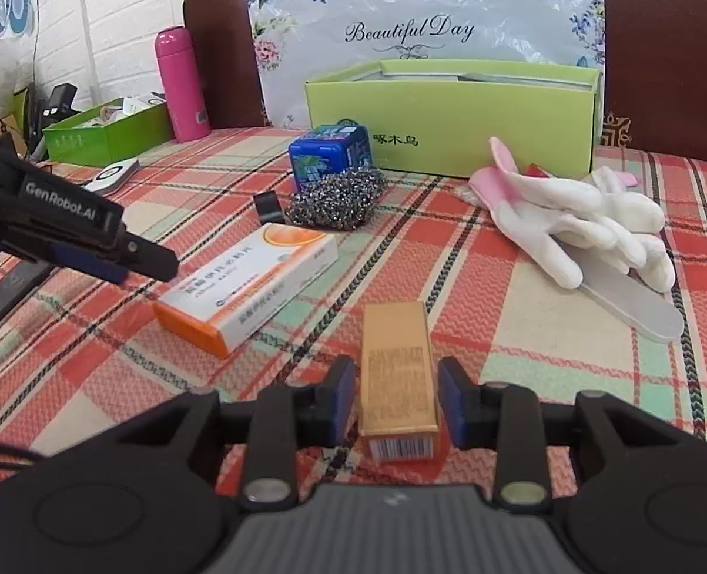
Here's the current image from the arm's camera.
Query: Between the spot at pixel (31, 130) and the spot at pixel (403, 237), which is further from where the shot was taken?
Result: the spot at pixel (31, 130)
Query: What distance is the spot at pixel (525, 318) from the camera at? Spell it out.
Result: twenty-three centimetres
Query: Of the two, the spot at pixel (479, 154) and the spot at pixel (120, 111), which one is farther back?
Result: the spot at pixel (120, 111)
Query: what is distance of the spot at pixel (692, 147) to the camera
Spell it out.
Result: thirty-eight centimetres
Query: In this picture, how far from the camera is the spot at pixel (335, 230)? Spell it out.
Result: thirty-four centimetres
